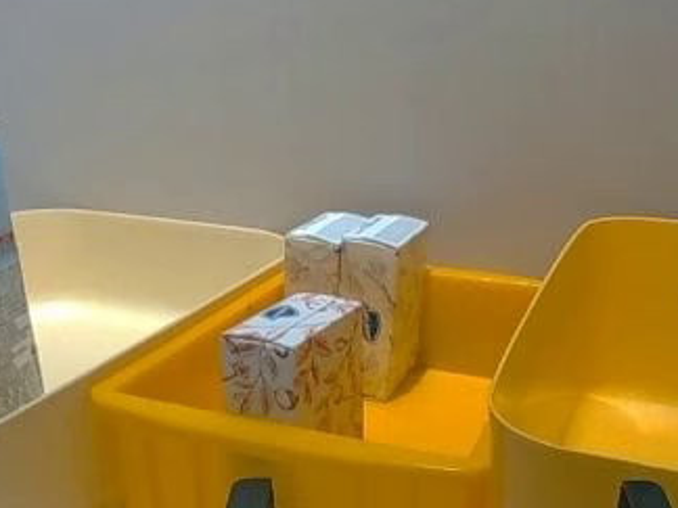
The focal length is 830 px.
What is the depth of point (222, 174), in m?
0.577
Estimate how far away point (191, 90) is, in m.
0.561
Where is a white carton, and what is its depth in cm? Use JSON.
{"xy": [386, 249], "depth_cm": 46.6}
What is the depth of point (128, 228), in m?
0.614
